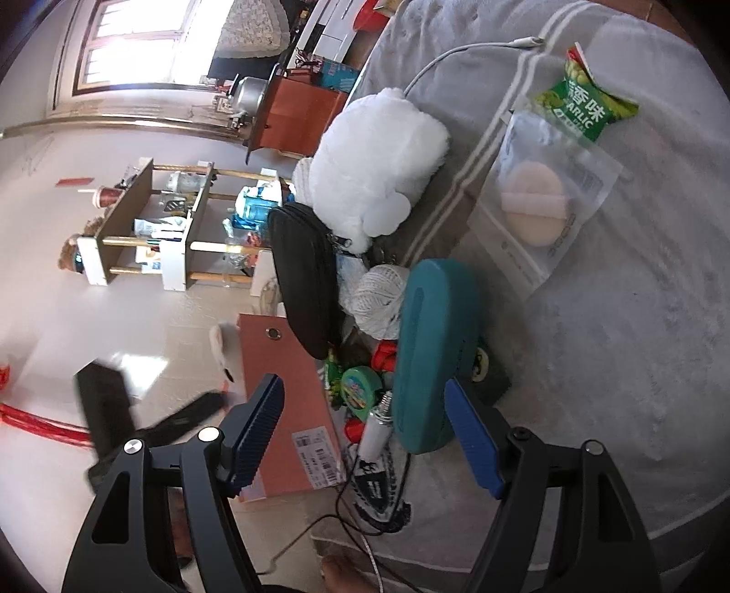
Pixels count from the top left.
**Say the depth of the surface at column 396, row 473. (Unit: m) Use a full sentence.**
The distance between the camera and the surface at column 396, row 473 comes out to 0.255 m.

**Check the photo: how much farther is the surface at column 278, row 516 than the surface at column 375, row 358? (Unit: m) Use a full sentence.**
The difference in camera distance, the surface at column 278, row 516 minus the surface at column 375, row 358, is 0.211 m.

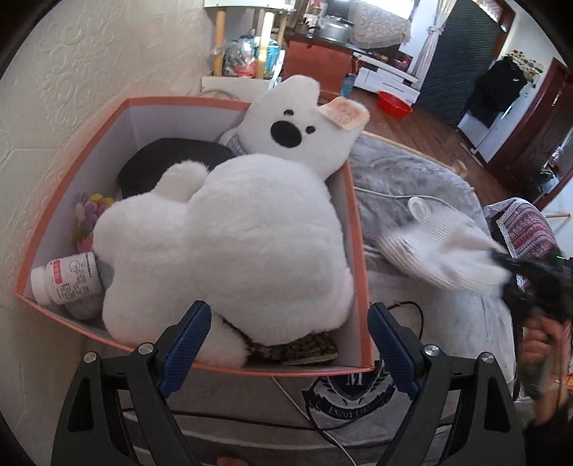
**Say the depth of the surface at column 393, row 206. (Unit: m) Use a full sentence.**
The distance between the camera and the surface at column 393, row 206 comes out to 0.405 m.

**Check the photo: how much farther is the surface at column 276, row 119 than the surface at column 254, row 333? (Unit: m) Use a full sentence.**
The difference in camera distance, the surface at column 276, row 119 minus the surface at column 254, row 333, is 0.075 m.

